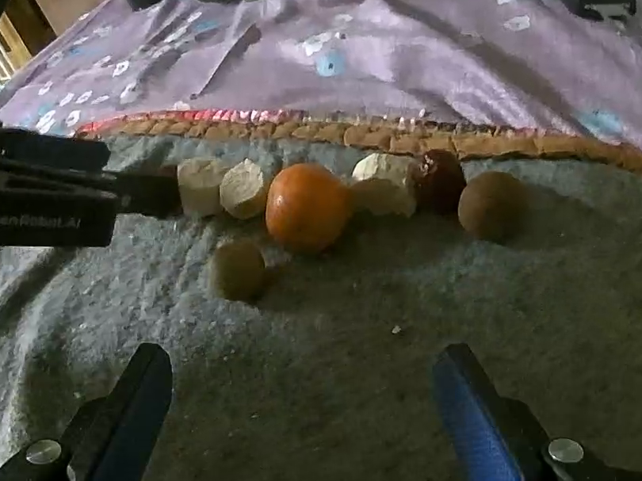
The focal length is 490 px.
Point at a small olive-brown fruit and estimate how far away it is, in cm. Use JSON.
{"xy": [241, 270], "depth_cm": 18.5}
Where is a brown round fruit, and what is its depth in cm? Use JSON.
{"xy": [491, 205], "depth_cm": 16.3}
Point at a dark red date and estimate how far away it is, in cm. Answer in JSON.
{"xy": [439, 177], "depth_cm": 17.5}
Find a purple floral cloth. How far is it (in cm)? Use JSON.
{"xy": [530, 62], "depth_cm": 24.5}
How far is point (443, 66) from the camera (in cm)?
24.2
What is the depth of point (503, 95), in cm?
21.4
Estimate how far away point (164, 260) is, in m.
0.221
